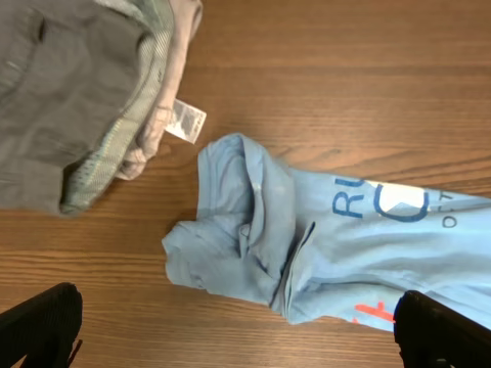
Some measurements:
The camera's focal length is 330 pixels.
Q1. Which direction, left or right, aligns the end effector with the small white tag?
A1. left

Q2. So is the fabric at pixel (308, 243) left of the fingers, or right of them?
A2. right

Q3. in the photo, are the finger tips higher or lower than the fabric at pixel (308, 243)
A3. lower

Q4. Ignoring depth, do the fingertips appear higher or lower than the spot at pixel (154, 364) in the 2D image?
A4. higher

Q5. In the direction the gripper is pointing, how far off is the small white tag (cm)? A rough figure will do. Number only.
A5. 29

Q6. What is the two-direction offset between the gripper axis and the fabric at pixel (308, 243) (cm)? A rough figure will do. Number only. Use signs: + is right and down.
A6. (6, 10)

